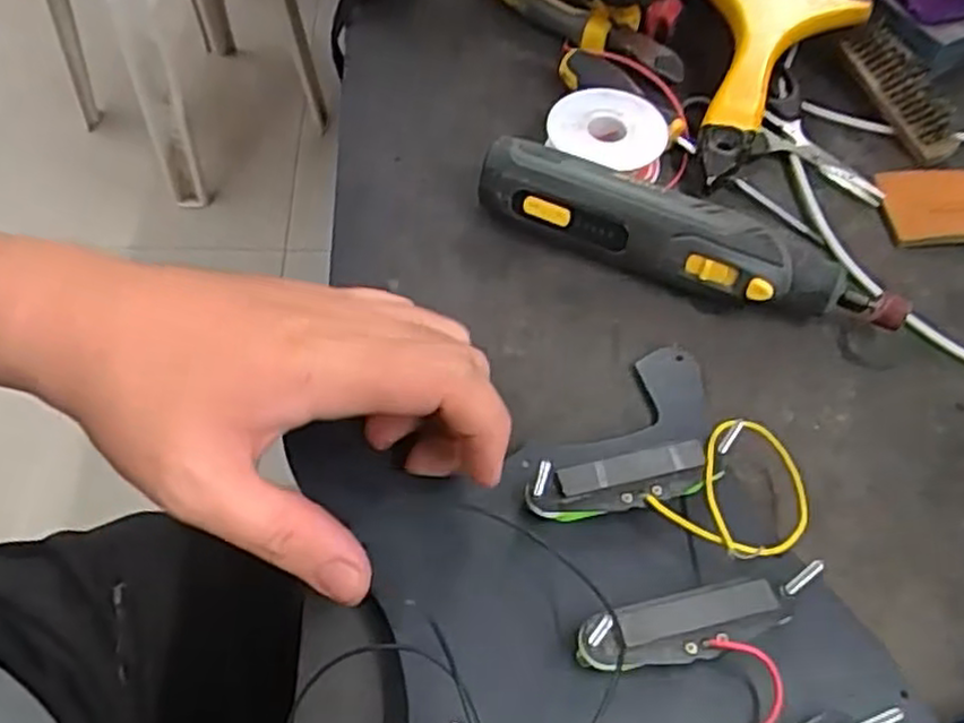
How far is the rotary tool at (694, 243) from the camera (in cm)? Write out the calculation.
Edges: (480, 174), (907, 317)
Actual size across the line of sight ≈ 21.1 cm
Size in pixels = sqrt((907 - 480)^2 + (317 - 174)^2) = 450 px
Focal length ≈ 810 px
Distance from the camera = focal length * actual size / size in pixels = 810 * 21.1 / 450 = 38.0 cm
